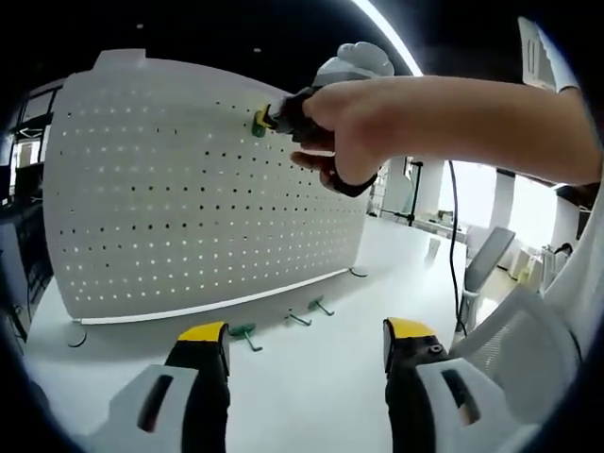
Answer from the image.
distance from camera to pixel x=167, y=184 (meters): 0.21
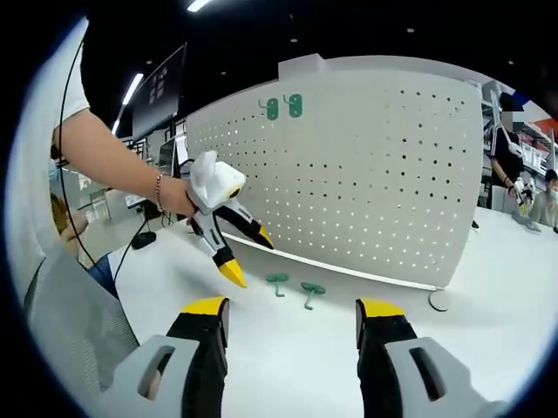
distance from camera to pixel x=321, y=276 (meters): 0.34
